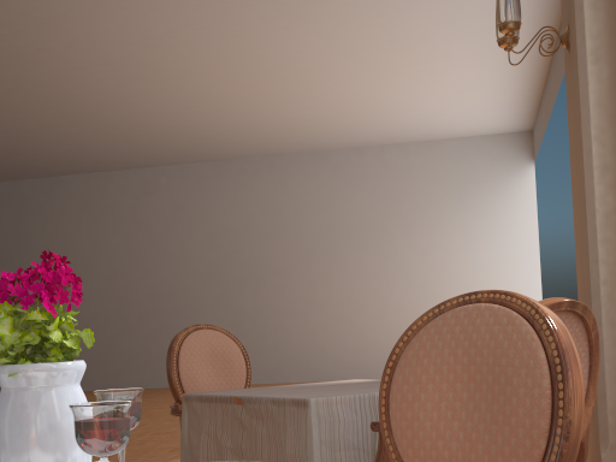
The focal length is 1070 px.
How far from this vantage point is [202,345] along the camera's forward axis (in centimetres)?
437

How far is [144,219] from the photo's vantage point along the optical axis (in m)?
19.2

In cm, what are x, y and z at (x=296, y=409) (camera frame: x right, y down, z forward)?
(-3, 53, 318)

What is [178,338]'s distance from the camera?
4.33 m

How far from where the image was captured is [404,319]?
18365 mm

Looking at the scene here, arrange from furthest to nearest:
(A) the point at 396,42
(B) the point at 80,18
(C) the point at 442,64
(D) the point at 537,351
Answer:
(C) the point at 442,64 → (A) the point at 396,42 → (B) the point at 80,18 → (D) the point at 537,351

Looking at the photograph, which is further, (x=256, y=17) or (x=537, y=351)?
(x=256, y=17)

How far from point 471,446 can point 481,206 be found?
1674cm

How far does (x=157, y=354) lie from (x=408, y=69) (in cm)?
800

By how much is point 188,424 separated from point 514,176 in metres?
15.2

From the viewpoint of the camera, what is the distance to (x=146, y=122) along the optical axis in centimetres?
1533

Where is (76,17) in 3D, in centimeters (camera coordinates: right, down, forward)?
(-222, -204, 1026)

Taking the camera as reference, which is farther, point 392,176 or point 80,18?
point 392,176

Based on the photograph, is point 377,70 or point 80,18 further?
point 377,70

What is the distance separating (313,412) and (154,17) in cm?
795

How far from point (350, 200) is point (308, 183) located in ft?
2.61

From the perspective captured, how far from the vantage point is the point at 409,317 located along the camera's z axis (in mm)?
18345

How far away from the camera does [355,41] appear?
11941 millimetres

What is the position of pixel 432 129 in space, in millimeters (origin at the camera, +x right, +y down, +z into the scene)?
(1963, -1603, 17552)

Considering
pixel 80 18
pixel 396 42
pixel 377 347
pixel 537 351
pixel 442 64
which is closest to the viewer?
pixel 537 351

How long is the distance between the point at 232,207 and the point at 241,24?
8.23m

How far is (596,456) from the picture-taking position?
4.06 metres

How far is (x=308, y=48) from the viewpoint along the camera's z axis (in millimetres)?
12077
